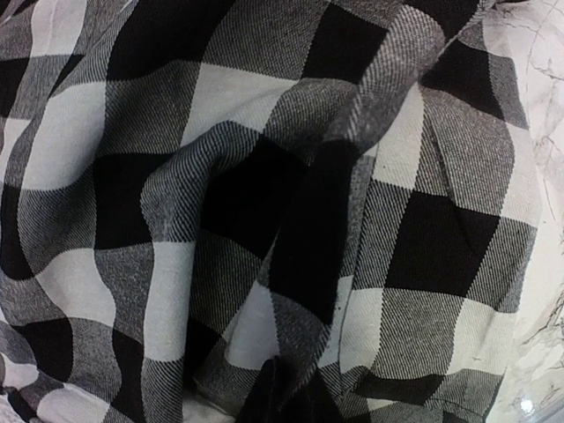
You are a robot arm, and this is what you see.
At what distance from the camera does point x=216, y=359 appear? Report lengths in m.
~0.105 metres

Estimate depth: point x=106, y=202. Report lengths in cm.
~10.7 centimetres

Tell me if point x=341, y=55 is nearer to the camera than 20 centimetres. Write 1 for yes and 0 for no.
1

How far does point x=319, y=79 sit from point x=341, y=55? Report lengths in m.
~0.016 metres

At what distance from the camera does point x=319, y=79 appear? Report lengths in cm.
~10.3 centimetres

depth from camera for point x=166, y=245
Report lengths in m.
~0.087 metres

